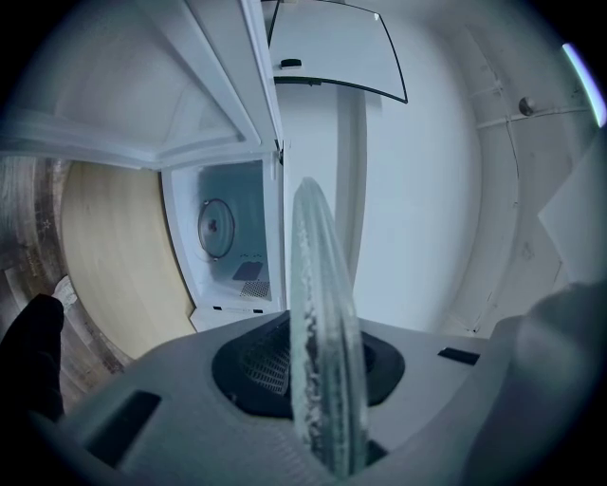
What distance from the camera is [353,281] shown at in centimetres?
101.5

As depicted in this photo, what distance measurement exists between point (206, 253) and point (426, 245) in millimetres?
1421

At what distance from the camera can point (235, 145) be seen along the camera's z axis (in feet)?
0.495

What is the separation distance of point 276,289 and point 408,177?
1.098 metres

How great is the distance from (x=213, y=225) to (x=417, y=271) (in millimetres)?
1445

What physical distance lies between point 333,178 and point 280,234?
0.847m

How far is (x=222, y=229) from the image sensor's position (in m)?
0.408

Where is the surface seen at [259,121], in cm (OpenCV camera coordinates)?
(-4.1, -11.3, 10.8)

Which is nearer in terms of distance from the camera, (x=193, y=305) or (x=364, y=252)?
(x=193, y=305)

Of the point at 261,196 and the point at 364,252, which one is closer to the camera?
the point at 261,196

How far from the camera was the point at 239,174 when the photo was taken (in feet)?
1.349

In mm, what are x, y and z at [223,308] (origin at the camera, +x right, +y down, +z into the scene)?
(-192, 160, 299)

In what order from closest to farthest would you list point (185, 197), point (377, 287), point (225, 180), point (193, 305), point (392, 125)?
point (185, 197), point (193, 305), point (225, 180), point (392, 125), point (377, 287)

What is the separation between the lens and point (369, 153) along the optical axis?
770 millimetres

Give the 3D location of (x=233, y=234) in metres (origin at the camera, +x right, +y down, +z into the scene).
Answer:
(-0.248, -0.023, 0.478)

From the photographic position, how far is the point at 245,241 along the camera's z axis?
50.7 cm

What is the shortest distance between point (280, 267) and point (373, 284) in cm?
100.0

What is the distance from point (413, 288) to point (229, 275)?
143.2cm

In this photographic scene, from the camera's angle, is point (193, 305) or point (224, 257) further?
point (224, 257)

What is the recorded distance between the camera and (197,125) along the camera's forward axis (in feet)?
0.355

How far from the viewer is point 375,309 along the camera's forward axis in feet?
3.619

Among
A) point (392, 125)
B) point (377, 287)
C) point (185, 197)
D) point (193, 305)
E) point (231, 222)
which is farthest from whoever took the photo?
point (377, 287)

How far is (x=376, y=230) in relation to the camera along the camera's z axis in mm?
905
